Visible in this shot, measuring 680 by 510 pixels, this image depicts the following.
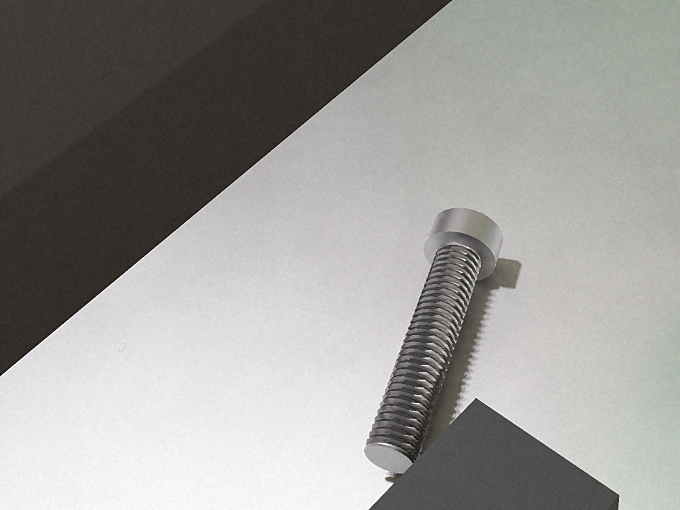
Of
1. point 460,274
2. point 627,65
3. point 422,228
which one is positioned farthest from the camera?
point 627,65

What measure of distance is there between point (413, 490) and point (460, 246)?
90 mm

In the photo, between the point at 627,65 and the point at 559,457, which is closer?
the point at 559,457

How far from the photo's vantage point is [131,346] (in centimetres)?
31.5

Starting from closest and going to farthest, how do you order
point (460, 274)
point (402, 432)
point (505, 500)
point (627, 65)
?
point (505, 500) < point (402, 432) < point (460, 274) < point (627, 65)

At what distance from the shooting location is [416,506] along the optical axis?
22.6cm

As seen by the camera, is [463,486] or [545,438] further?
[545,438]

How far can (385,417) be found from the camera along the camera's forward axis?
253mm

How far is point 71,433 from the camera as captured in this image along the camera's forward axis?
0.293 m

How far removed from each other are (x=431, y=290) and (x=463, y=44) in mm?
160

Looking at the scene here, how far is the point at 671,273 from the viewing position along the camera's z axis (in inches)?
11.40

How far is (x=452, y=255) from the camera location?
0.288m

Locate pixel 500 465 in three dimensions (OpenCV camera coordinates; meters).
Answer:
(0.042, 0.055, 0.230)

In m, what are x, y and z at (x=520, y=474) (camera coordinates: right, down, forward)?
(0.047, 0.056, 0.227)

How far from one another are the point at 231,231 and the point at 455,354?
0.108 meters

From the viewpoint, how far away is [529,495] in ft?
0.730

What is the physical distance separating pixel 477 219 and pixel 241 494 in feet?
0.378

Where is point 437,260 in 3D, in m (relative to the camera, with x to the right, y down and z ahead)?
(0.032, 0.002, 0.289)

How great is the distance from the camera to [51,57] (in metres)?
0.565

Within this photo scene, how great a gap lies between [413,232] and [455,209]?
0.109 ft

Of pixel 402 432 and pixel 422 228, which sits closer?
pixel 402 432

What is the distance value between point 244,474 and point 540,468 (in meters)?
0.093

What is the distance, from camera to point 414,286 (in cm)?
30.7
